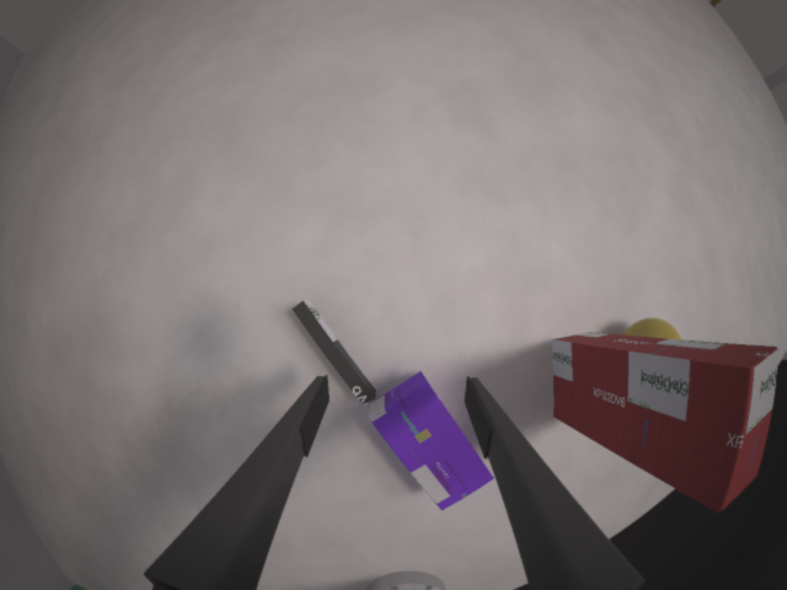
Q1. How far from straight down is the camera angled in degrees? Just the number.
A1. 3

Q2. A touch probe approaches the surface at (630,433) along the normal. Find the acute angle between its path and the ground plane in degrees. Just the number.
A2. 0

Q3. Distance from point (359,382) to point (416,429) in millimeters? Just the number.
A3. 40

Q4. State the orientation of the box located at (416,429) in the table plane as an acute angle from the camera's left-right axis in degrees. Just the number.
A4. 57

